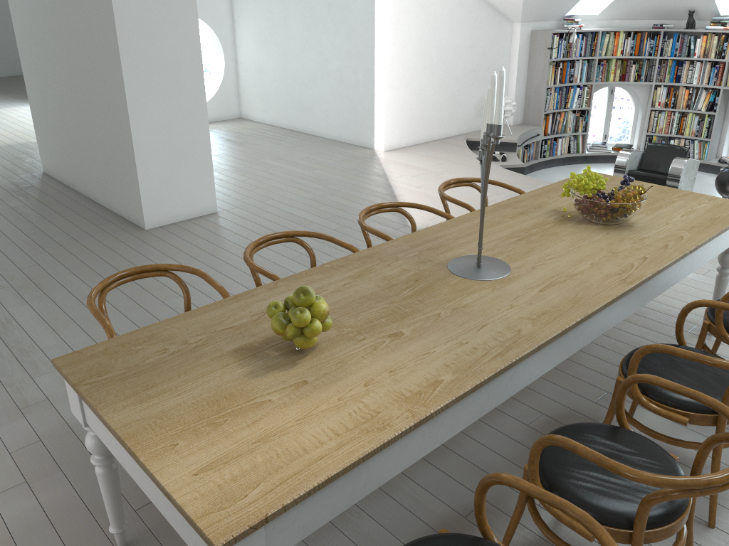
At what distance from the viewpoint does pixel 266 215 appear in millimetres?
5765

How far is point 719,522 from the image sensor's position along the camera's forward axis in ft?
7.88

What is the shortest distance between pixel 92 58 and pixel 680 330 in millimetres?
4891

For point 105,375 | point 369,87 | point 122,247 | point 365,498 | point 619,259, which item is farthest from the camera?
point 369,87

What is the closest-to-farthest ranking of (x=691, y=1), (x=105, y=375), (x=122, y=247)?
1. (x=105, y=375)
2. (x=122, y=247)
3. (x=691, y=1)

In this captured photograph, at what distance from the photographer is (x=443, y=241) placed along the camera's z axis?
2.95 m

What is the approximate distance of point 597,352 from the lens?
3546 mm

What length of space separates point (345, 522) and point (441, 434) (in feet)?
2.55

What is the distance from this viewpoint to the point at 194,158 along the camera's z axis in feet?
18.2

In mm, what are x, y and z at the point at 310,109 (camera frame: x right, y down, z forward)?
(-763, -2060, 8954)

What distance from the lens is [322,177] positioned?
6.96 meters

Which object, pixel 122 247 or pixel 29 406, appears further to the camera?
pixel 122 247

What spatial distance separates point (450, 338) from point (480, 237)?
23.9 inches

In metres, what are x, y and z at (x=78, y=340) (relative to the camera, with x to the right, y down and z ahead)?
(-1.67, 0.51, 3.69)

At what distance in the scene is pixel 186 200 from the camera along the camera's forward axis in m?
5.62

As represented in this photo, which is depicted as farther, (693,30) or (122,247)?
(693,30)

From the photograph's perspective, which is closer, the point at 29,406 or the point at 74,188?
the point at 29,406

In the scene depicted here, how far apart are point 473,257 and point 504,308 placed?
0.47m

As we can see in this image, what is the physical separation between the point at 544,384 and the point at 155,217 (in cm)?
365

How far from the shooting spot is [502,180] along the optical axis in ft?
22.4

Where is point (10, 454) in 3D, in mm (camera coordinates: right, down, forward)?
(-1567, 888, 2791)

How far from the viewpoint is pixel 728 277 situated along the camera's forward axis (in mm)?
3554

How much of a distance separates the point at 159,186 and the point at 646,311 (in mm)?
3928
